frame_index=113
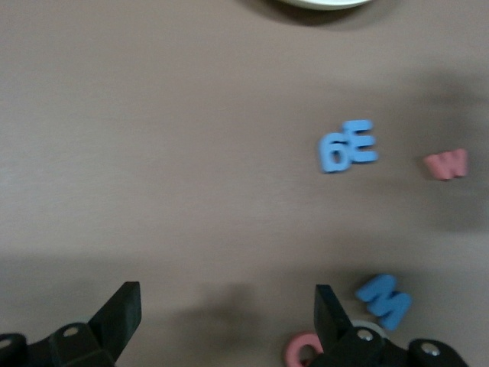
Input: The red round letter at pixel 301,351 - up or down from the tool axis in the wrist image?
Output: down
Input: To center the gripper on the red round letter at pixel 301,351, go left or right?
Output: right
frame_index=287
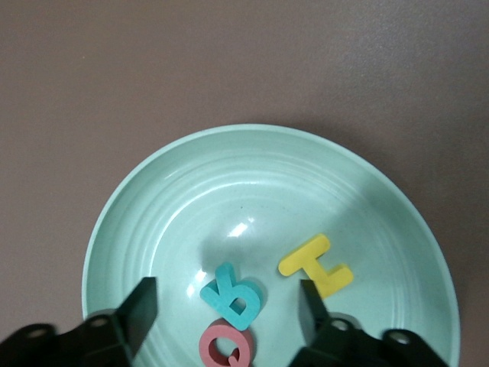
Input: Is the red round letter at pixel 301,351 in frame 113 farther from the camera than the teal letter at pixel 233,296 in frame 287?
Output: Yes.
